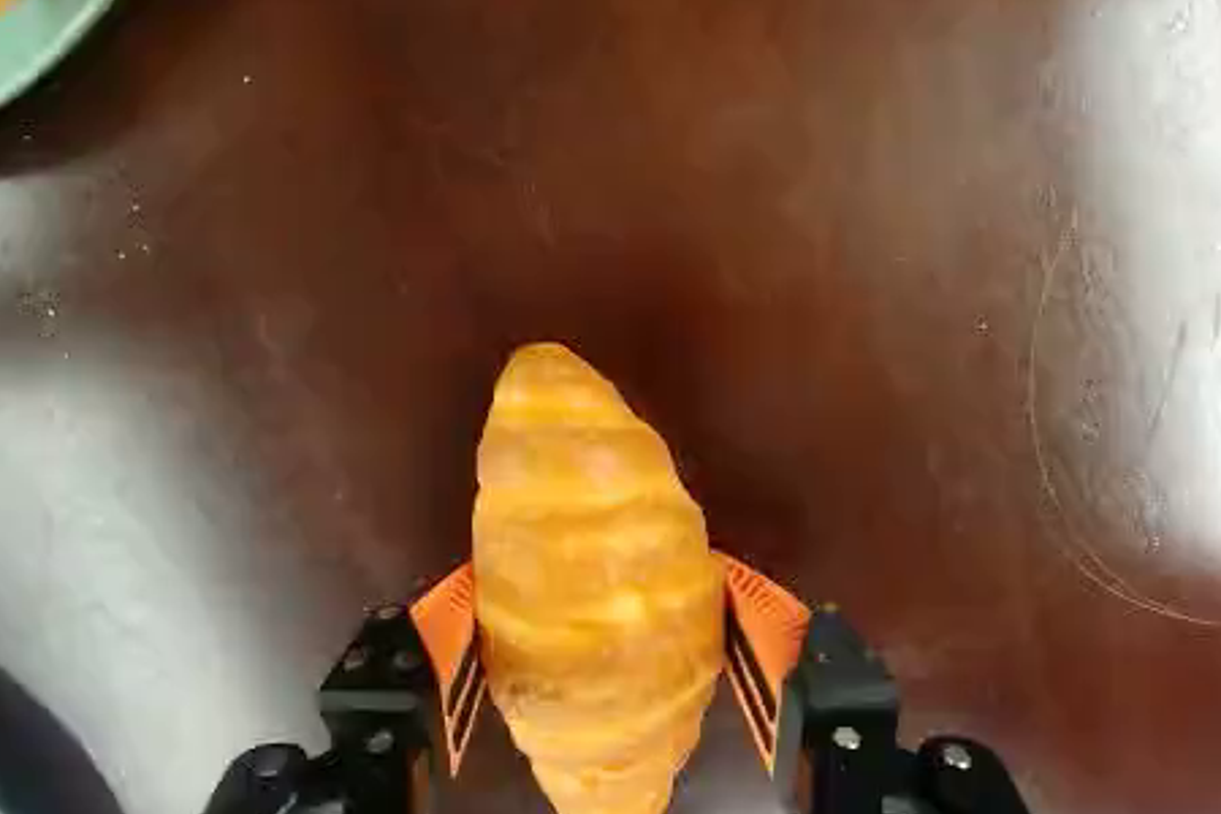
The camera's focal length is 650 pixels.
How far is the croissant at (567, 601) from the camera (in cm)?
15.8
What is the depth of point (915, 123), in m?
0.16
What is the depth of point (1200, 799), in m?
0.20
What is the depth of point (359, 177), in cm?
16.9
